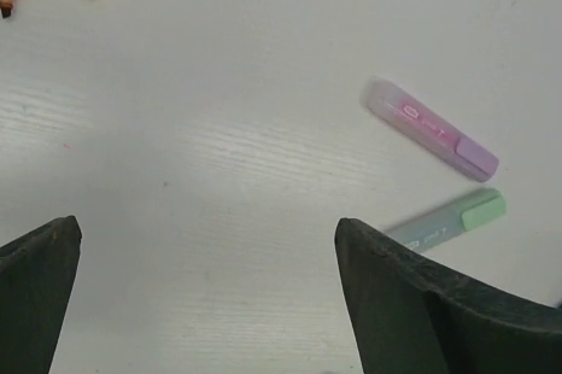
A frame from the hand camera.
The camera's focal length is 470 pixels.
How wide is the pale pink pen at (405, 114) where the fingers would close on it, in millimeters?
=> Around 23 millimeters across.
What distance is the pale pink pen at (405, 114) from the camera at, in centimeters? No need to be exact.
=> Approximately 32 centimeters.
